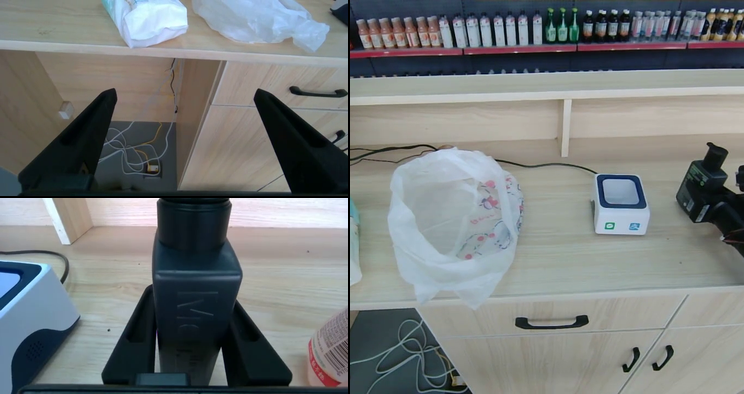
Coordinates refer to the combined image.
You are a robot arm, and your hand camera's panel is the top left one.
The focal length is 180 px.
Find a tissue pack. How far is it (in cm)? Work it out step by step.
Position in the image: (147, 19)
Opposite edges: (114, 24), (187, 24)
Apparent size = 187 − 114 = 73 px
Physical size ≈ 12.2 cm
Distance from the camera = focal length × physical size ÷ apparent size = 180 × 12.2 ÷ 73 = 30.1 cm
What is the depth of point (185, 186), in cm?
94.1
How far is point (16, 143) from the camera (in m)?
0.796
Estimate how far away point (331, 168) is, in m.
0.070
